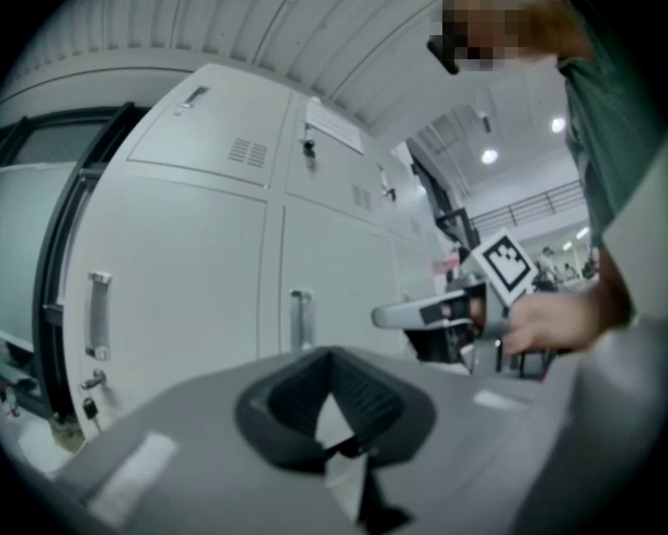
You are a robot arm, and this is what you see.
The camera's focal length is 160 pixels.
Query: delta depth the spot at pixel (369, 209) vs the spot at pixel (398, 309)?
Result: ~0.247 meters
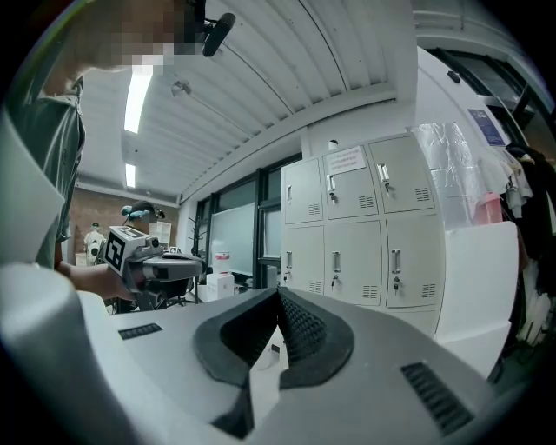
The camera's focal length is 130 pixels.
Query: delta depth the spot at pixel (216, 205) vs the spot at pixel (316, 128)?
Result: ~1.742 meters
